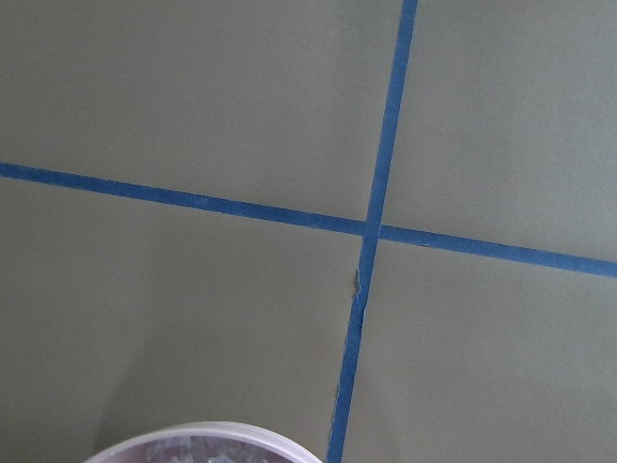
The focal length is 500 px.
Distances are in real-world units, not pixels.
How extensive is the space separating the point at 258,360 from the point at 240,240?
8.3 cm

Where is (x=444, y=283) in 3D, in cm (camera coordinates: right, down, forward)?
(9.3, 3.5, 33.6)

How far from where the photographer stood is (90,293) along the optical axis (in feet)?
1.148

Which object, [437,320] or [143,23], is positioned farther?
[143,23]

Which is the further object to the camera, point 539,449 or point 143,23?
point 143,23

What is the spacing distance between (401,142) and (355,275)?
0.098 meters

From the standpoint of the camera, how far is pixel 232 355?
341mm

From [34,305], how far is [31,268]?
27mm

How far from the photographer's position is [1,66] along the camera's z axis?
36.5 centimetres

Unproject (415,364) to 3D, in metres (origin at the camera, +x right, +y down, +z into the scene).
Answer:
(0.072, 0.090, 0.334)

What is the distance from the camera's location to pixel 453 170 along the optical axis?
1.118 ft

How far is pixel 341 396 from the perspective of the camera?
0.335 m

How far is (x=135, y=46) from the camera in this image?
1.181 ft

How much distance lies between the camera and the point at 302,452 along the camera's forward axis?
257 millimetres

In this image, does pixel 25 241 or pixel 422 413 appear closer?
pixel 422 413

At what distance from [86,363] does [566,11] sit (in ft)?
1.360

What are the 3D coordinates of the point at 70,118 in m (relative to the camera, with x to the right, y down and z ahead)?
(-0.172, -0.081, 0.359)

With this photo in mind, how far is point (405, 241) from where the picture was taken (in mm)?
340

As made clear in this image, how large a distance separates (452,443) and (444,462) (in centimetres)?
1.4

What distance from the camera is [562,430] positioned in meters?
0.326

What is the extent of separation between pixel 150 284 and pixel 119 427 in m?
0.100
